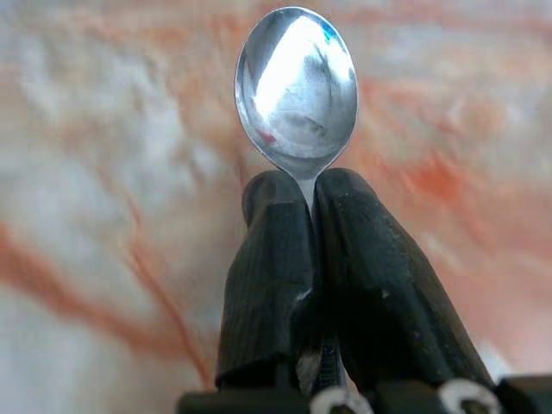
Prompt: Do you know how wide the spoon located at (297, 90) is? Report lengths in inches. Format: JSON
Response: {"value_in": 1.6}

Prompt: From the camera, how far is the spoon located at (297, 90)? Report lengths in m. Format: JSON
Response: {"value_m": 0.107}

